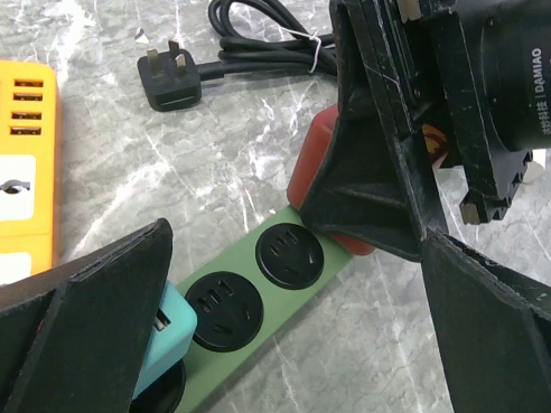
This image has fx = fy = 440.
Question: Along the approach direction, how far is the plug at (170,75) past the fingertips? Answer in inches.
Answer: 5.7in.

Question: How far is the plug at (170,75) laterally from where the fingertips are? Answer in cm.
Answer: 8.5cm left to line up with the plug at (170,75).

